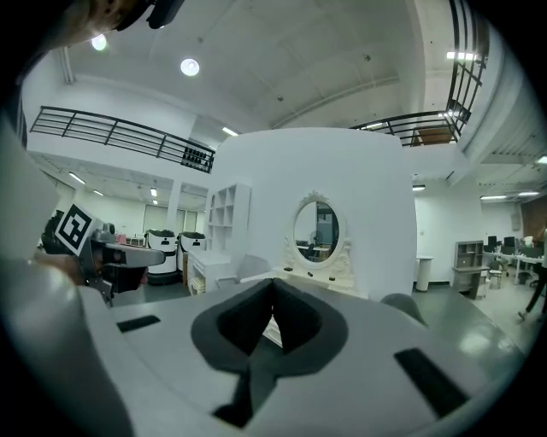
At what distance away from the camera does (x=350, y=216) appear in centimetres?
95.3

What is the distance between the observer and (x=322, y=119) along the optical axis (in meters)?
4.22

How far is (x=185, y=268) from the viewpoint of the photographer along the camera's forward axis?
2.11m

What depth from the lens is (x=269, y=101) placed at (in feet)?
12.65

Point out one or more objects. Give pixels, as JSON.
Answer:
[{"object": "mirror", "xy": [318, 230]}]

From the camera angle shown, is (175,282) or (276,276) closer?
(276,276)

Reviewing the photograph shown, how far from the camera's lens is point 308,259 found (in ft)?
3.76

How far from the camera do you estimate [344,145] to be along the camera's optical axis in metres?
1.05

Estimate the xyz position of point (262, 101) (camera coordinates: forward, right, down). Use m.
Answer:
(3.848, -0.399, -4.332)

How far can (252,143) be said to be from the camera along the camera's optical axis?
215.5cm

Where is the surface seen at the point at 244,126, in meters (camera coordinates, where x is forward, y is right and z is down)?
(4.356, -1.148, -3.514)

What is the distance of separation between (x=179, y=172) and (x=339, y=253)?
3.84m

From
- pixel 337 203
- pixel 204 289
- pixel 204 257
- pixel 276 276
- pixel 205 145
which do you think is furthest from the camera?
pixel 205 145

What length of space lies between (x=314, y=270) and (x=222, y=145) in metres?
3.81

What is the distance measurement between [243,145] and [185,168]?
1852 mm

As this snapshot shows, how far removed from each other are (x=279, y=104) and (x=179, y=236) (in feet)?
17.88

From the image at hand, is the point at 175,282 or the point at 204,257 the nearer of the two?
the point at 204,257

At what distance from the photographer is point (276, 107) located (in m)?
4.10
